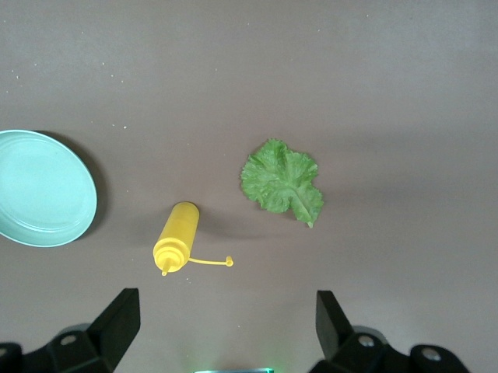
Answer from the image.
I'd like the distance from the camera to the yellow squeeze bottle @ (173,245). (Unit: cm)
38.3 centimeters.

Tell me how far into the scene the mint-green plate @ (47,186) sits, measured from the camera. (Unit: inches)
19.5 inches.

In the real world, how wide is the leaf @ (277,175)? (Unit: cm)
14.5 centimeters.

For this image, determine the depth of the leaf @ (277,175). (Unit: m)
0.494 meters.

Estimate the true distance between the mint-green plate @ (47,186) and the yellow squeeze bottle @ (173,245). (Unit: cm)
27.5 centimeters.

